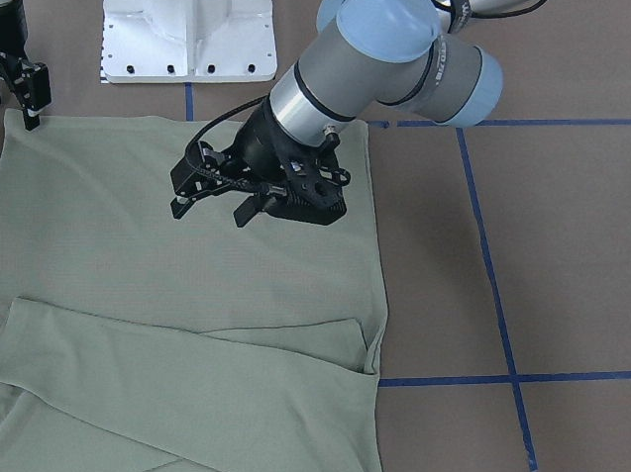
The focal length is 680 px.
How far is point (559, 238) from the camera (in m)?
0.952
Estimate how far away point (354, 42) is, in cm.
55.9
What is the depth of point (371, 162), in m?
0.980
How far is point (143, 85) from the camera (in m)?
1.021
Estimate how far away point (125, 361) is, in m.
0.833
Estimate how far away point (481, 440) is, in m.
0.819
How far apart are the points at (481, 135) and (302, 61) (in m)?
0.512
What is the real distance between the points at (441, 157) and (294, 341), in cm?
37.5
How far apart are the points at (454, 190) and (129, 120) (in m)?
0.477
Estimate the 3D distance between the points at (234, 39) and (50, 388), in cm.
60.5
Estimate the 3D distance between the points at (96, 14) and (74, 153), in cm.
26.9
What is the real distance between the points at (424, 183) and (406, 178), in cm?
2.6
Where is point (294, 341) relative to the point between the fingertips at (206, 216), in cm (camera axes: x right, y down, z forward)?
10.7, 14.9, 7.2
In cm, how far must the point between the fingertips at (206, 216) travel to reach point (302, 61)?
22.9
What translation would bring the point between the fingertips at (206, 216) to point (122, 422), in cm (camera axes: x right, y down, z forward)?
-10.1, 24.0, 2.3
